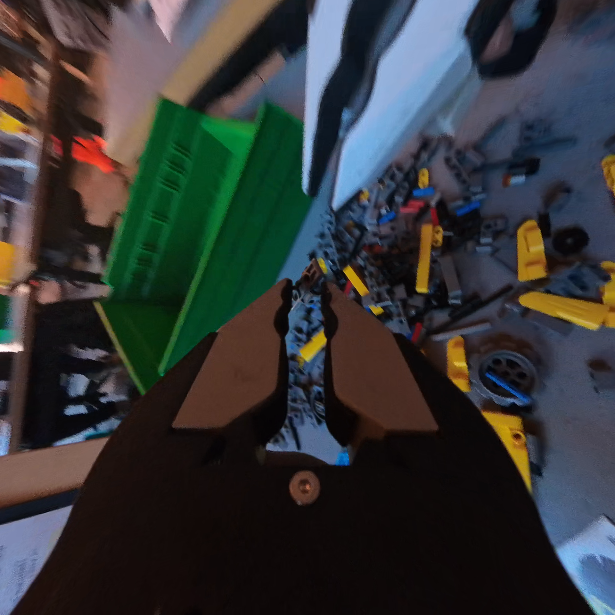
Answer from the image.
> Depth reading at the surface at (305,250)? (Unit: centimeters)
28.7
> Can you tell me whether the surface at (280,299) or the surface at (250,169) is closer to the camera?
surface at (280,299)
> What depth would a depth sensor at the camera report for the surface at (520,132)? (Unit: centimeters)
18.2
> please estimate depth for the surface at (90,239)
(Unit: centimeters)
167.7
> depth from camera for the surface at (53,480)
(Unit: centimeters)
19.1
> How far is the surface at (143,159) from me, looking through this camera? (Unit: centimeters)
31.9
